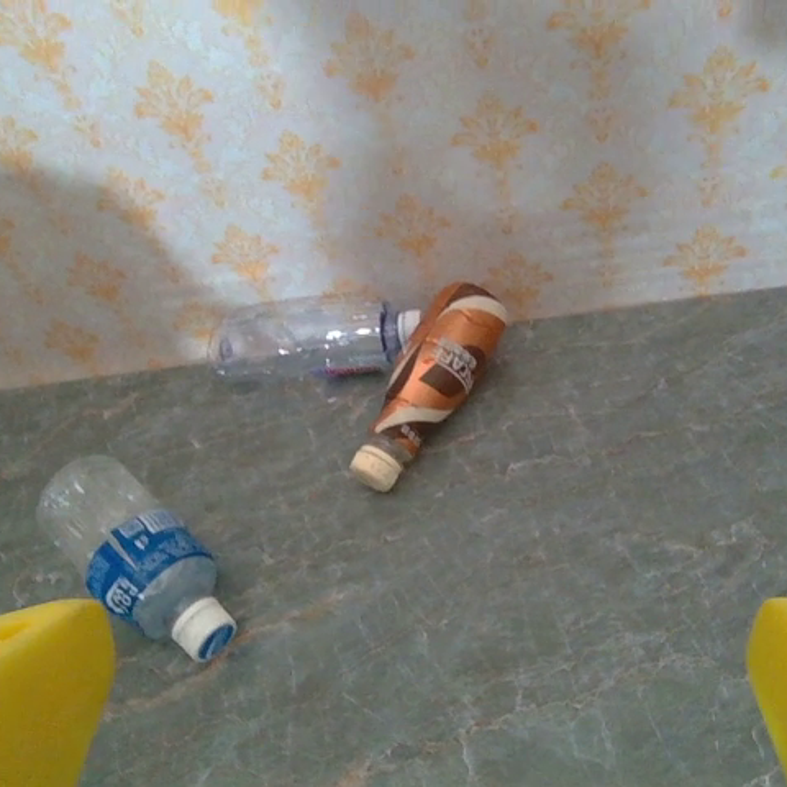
<question>If the brown-labelled bottle located at (448,351) were shoved straight toward the blue-labelled bottle located at (146,566), which way would it slide in the camera's view, right or left?</question>
<answer>Left.</answer>
<question>If this photo were mirrored by mistake, on which side of the brown-labelled bottle located at (448,351) would the blue-labelled bottle located at (146,566) appear, right or left?</question>
<answer>Right.</answer>
